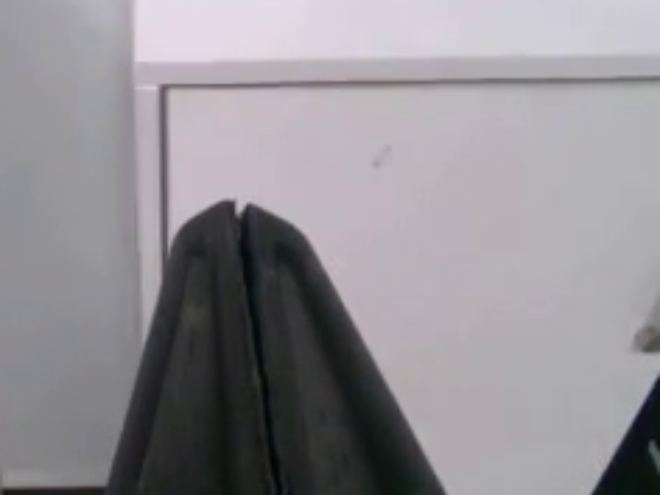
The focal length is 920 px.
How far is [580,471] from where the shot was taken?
1.920 feet

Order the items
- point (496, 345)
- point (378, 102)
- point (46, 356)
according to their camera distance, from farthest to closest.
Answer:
point (46, 356) > point (496, 345) > point (378, 102)

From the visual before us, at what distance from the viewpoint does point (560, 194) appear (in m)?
0.44

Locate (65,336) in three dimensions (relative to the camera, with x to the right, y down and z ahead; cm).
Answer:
(-25.8, 8.7, 85.6)

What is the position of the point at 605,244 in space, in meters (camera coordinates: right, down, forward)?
(0.128, -0.001, 0.462)

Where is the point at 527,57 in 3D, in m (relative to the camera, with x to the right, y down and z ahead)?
(0.077, -0.077, 0.391)

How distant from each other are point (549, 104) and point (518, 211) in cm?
5.6

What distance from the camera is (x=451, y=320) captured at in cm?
48.2

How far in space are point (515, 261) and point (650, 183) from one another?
0.07 metres

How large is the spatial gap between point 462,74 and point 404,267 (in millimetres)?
104

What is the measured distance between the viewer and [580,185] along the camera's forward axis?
1.434ft

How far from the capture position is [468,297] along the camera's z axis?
0.47 m

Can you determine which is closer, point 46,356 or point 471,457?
point 471,457

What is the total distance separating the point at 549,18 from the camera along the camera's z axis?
1.358 feet

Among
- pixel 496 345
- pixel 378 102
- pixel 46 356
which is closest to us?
pixel 378 102

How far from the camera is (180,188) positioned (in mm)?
403

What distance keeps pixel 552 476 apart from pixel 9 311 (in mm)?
503

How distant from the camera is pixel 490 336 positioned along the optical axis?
1.622 ft

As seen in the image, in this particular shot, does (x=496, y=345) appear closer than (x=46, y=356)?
Yes

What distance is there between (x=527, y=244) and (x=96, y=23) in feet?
1.21

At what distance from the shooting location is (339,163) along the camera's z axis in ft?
1.34

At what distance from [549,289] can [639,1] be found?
139 mm
